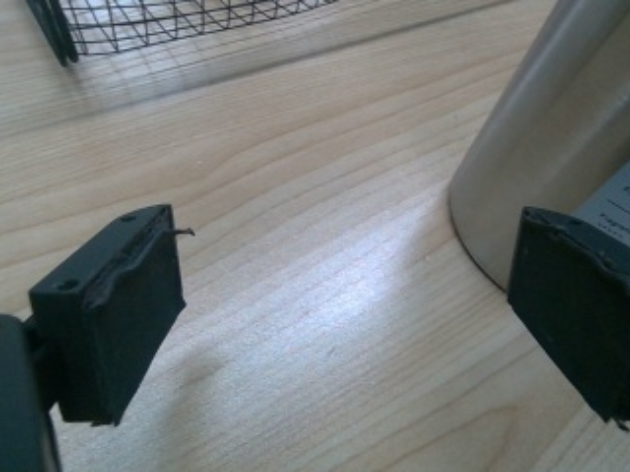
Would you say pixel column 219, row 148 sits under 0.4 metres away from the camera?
yes
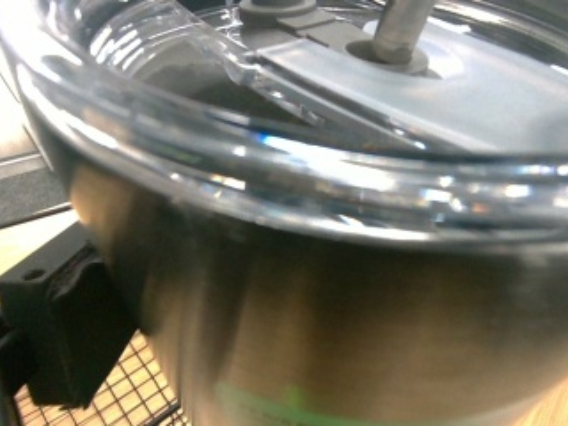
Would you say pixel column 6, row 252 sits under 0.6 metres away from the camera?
yes
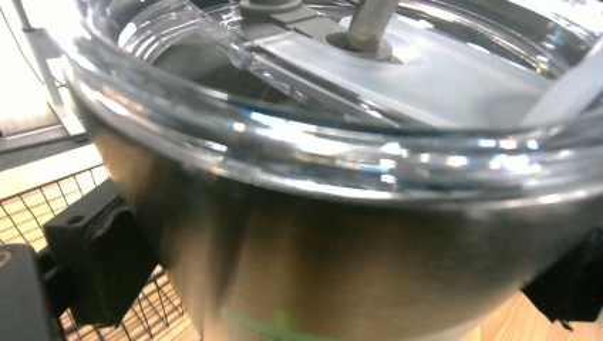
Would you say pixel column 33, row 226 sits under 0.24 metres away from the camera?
no
